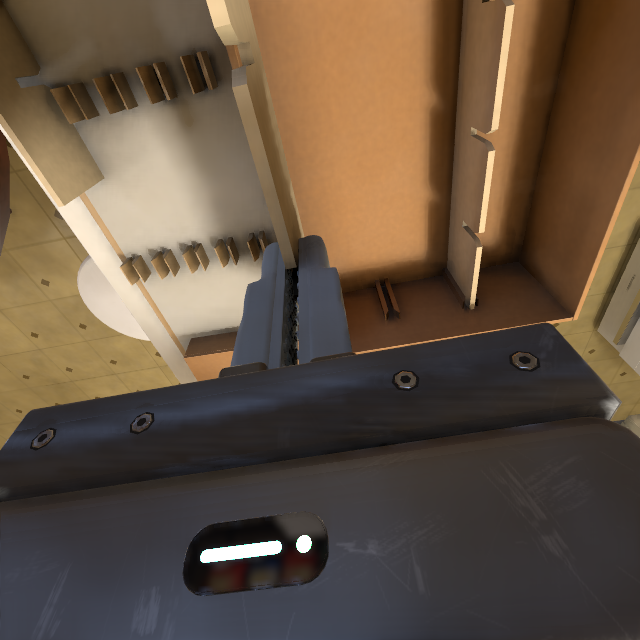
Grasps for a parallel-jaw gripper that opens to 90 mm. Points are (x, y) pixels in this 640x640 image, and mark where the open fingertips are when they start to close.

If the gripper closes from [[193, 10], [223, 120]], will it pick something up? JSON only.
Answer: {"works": true}

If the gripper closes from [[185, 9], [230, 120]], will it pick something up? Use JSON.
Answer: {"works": true}

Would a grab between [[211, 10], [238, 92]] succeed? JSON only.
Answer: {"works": false, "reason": "misses"}

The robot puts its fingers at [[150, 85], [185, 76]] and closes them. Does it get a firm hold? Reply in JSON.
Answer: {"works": false, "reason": "blocked"}

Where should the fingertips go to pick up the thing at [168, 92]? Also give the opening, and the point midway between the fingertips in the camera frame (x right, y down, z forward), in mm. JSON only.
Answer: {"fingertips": [[149, 34], [185, 120]], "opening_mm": 49, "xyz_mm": [-104, -163, 230]}

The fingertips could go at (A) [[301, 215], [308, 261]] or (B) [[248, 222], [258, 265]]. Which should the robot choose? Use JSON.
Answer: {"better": "B", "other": "misses"}

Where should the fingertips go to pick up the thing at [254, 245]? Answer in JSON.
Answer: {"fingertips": [[248, 221], [260, 266]]}

